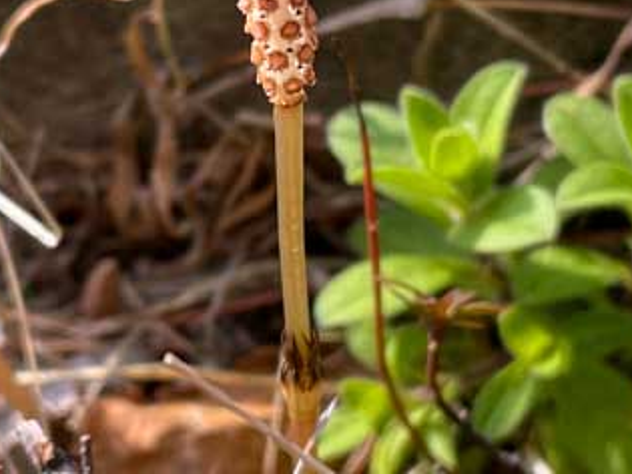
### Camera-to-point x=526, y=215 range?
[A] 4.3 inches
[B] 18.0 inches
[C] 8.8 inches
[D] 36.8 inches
[B] 18.0 inches

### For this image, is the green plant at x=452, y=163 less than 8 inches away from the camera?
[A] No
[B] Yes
[A] No

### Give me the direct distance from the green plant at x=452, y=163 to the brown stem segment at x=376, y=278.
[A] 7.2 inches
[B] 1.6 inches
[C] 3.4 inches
[B] 1.6 inches

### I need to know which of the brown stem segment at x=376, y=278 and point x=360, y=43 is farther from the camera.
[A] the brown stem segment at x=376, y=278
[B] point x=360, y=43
[B] point x=360, y=43

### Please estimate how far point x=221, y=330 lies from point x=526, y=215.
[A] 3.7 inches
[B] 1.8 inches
[A] 3.7 inches

